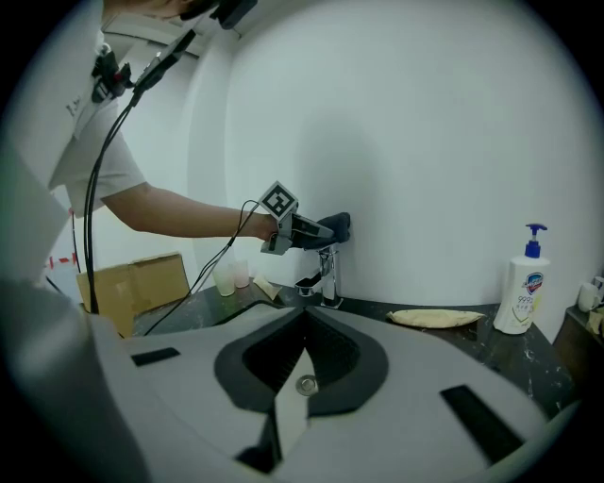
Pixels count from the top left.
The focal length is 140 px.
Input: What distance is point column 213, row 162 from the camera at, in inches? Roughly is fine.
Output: About 24 in.
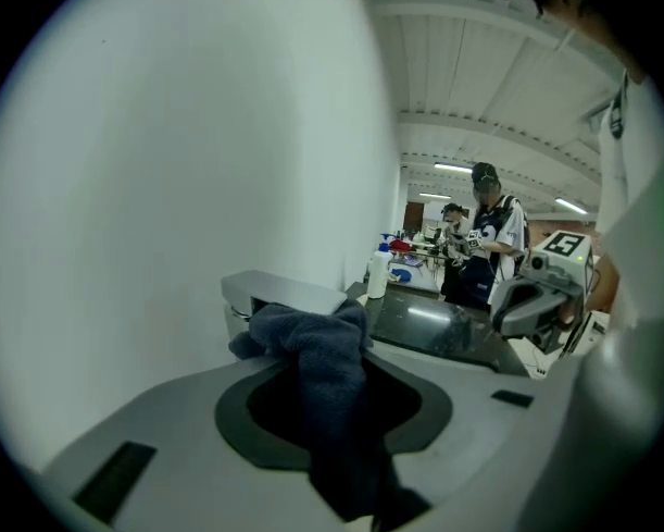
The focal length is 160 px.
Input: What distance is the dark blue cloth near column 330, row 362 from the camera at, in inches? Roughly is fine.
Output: About 3 in.
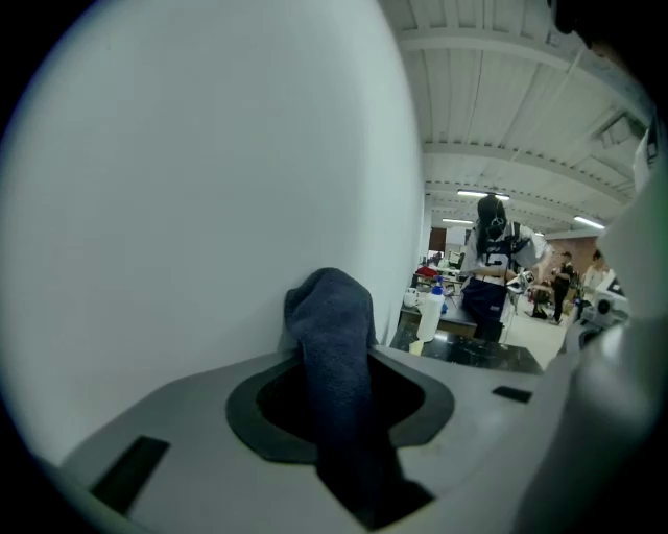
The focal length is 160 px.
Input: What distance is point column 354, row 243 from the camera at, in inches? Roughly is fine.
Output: About 7 in.
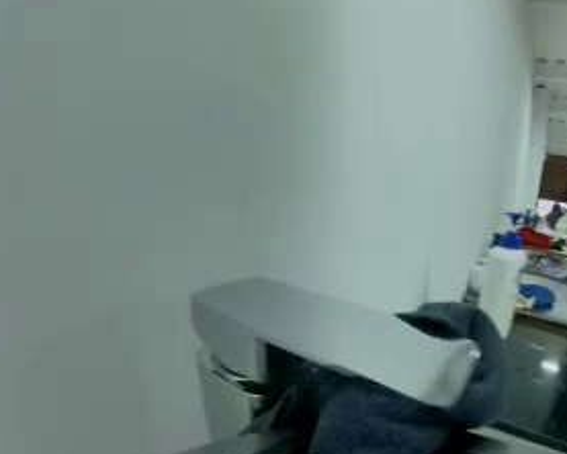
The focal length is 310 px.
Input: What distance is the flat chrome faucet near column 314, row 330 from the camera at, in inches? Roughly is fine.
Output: About 4 in.
